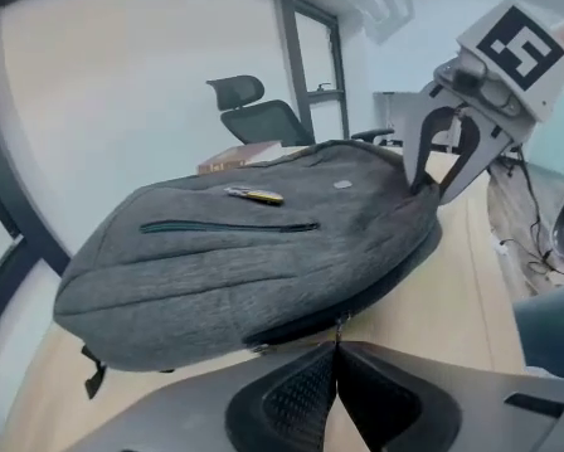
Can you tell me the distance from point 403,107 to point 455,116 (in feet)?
9.08

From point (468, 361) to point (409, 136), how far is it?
20.3 centimetres

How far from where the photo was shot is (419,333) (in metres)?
0.10

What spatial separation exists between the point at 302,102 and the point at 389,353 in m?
1.65

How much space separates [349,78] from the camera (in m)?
1.73

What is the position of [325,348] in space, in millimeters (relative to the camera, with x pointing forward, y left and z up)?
(88, -21, -66)

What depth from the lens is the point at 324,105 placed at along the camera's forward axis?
1620 mm

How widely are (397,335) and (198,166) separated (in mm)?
620

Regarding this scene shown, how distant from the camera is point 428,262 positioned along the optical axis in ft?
0.49

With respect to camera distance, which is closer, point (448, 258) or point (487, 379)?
point (487, 379)

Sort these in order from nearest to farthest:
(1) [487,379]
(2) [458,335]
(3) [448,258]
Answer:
1. (1) [487,379]
2. (2) [458,335]
3. (3) [448,258]

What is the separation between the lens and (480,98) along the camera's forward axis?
0.301 ft

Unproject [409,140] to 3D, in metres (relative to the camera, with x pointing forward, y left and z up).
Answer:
(0.151, -0.117, 0.088)

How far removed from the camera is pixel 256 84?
0.93m

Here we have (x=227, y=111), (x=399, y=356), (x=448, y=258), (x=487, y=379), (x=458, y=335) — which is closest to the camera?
(x=487, y=379)

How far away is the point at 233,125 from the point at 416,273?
2.657 ft

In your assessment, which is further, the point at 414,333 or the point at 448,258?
the point at 448,258

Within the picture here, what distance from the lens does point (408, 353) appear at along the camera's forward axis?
3.79 inches

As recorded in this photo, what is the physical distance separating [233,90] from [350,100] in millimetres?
1595

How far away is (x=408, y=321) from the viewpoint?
0.11 m

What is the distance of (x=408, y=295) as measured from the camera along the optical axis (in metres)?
0.13

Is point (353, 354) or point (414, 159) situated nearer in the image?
point (353, 354)

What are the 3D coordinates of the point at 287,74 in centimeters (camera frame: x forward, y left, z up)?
(124.6, 1.2, 110.7)
